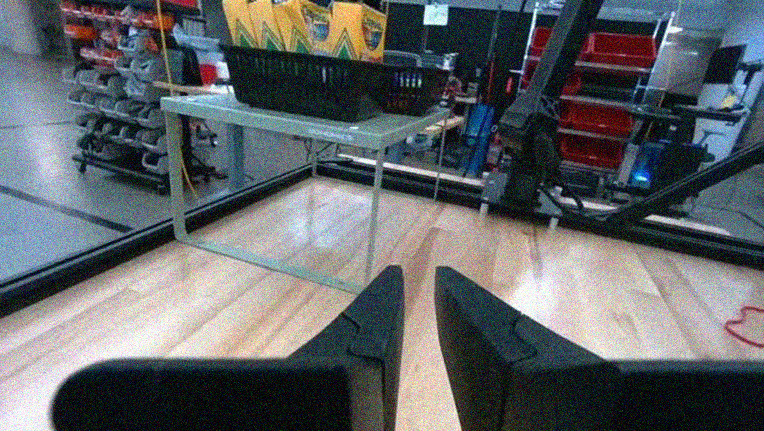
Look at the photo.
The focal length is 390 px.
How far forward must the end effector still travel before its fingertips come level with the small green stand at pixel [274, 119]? ~25.4 cm.
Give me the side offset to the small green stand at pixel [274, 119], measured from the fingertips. Left by 10.9 cm.
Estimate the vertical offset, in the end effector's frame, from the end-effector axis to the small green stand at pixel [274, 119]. Up by 2.2 cm.
